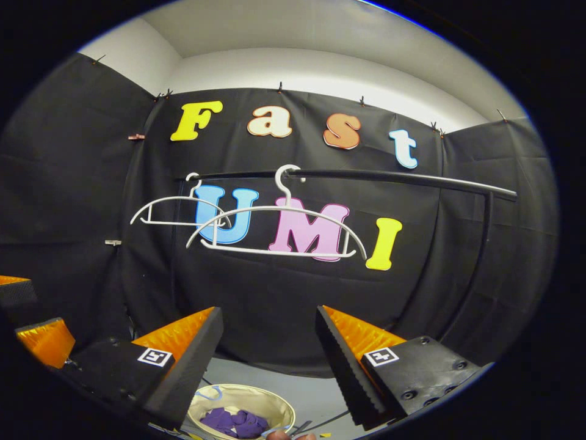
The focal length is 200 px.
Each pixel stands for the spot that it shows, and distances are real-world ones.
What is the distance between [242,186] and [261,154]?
0.656 feet

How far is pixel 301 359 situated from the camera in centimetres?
85.4

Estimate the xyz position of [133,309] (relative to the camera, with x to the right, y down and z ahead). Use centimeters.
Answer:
(-98.4, 64.6, 79.7)

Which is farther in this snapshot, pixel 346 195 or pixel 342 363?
pixel 346 195

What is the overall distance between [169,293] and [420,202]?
151.8cm

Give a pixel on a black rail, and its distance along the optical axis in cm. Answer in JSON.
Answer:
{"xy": [383, 177], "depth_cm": 27.0}

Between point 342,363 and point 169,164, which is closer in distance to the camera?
point 342,363

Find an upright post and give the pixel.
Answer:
[480,256]

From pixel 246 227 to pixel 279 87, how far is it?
924 millimetres

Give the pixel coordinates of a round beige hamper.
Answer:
(243, 394)

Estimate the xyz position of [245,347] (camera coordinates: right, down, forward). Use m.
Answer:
(-0.235, 0.796, 0.839)

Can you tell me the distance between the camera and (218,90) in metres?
0.88

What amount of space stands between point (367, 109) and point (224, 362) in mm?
1940

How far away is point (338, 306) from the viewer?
872mm

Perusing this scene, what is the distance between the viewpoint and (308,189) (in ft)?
2.93

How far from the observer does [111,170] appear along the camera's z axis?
711 millimetres

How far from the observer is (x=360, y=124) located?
908 mm

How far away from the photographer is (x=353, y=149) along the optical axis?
90.6cm

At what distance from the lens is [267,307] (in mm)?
848
